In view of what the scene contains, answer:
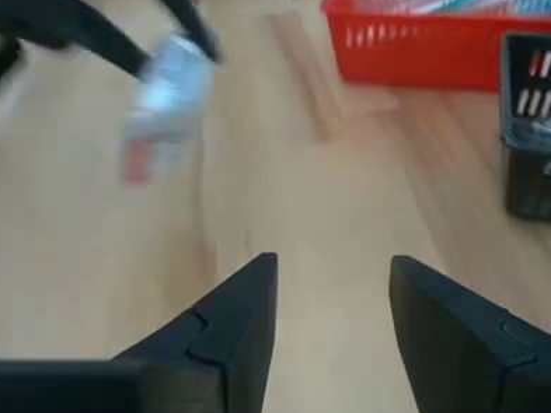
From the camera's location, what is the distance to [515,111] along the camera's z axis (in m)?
0.268

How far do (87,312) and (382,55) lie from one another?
0.771 feet

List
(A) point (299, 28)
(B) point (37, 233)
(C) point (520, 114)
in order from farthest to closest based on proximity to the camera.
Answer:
(A) point (299, 28), (C) point (520, 114), (B) point (37, 233)

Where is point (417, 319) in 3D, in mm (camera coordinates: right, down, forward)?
(28, 22, 87)

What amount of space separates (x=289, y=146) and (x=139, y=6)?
0.275m

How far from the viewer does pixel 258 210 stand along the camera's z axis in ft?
0.800

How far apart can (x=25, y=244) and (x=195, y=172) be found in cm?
9.5

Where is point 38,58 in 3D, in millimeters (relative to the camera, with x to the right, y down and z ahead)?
(-198, -125, 389)

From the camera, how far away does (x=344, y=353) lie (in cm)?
18.3

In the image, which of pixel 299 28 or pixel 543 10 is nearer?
pixel 543 10

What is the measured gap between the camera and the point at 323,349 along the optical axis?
0.185 metres

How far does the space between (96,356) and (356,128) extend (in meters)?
0.192

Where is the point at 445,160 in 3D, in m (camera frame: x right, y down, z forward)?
(0.099, -0.027, 0.258)

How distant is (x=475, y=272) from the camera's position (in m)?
0.203

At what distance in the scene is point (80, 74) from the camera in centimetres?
36.5

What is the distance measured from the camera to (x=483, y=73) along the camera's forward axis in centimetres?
29.5

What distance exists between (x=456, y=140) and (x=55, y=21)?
0.715 feet

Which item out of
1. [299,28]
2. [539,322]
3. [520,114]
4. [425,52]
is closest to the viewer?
[539,322]

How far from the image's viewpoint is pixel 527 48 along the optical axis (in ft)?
0.813

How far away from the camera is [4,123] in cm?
32.5

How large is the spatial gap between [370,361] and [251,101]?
0.659 ft

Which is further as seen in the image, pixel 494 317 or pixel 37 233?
pixel 37 233

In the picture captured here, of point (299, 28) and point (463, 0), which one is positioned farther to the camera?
point (299, 28)
